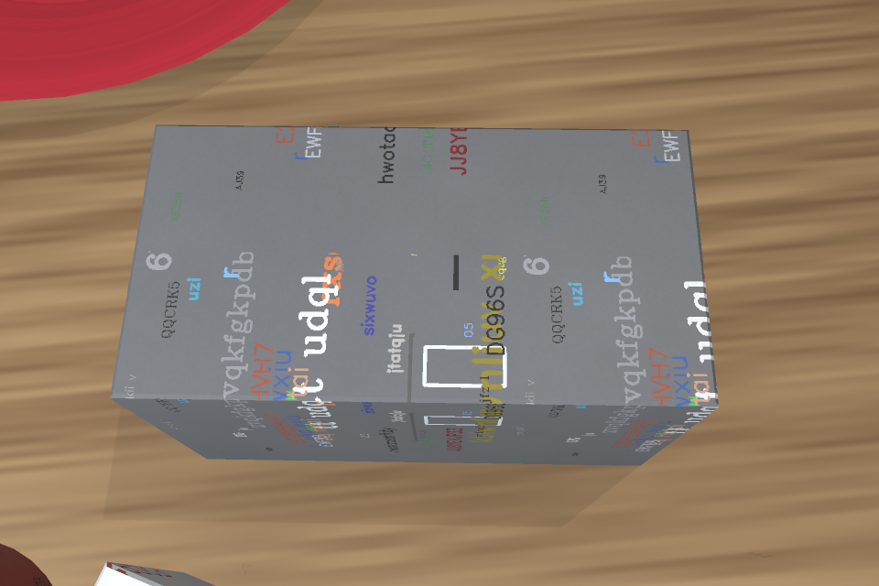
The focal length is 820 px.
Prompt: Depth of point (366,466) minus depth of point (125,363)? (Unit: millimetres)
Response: 64 millimetres

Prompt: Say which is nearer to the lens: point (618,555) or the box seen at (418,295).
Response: the box seen at (418,295)

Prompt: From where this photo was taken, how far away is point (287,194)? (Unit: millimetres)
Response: 179 millimetres

